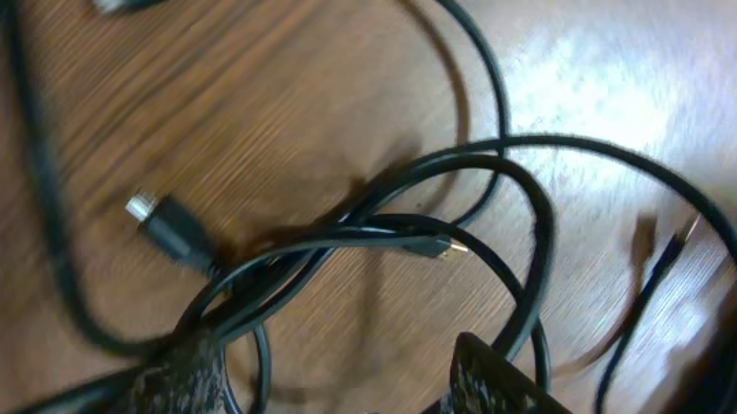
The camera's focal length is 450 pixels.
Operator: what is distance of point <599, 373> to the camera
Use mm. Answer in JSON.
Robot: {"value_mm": 272}
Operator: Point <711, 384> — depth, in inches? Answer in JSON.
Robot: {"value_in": 11.7}
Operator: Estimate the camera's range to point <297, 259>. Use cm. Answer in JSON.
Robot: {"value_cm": 19.1}
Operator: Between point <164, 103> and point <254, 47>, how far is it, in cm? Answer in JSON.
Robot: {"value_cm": 4.6}
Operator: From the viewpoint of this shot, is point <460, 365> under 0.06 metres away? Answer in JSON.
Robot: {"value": false}
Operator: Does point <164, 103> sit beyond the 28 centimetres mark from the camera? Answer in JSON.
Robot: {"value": false}
